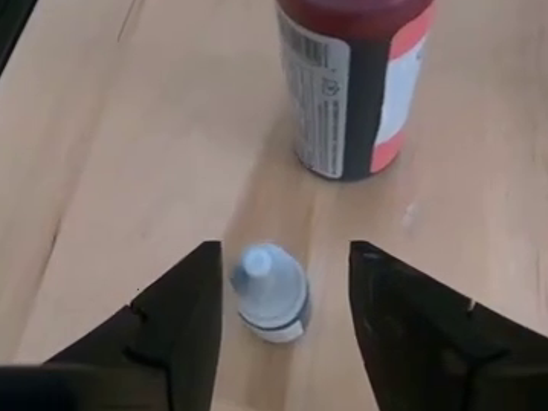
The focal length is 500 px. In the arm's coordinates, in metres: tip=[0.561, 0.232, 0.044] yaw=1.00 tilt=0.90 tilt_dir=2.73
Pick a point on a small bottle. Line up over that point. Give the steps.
Small bottle: at (270, 283)
Spot straight below the gripper: (291, 260)
Gap right in the picture ≈ -0.004 m
Gap up in the picture ≈ -0.006 m
Picture right, in the arm's axes = (cos(yaw), sin(yaw)) = (cos(1.00), sin(1.00)) = (0.540, 0.841)
Picture up, in the arm's axes = (-sin(yaw), cos(yaw)) = (-0.841, 0.540)
Move = gap right × picture right + gap up × picture up = -0.004 × (0.540, 0.841) + (-0.006) × (-0.841, 0.540) = (0.003, -0.007) m
New position = tip + move = (0.561, 0.232) + (0.003, -0.007) = (0.564, 0.225) m
Length of the move = √(0.003² + (-0.007)²) = 0.008 m
Already lined up (within 0.02 m)? 0.008 < 0.02, so yes
